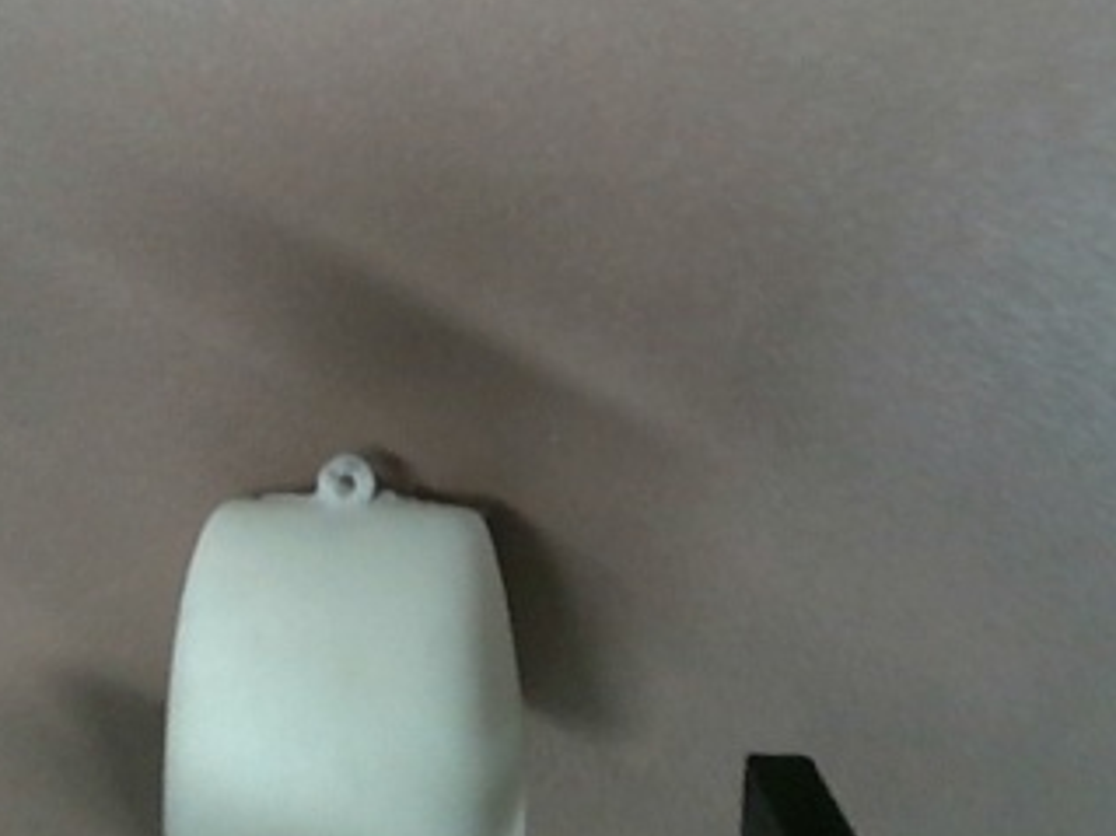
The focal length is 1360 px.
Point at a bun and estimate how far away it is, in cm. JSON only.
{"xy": [344, 771], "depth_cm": 13.3}
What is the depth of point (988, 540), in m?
0.16
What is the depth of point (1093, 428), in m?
0.15
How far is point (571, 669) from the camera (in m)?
0.16
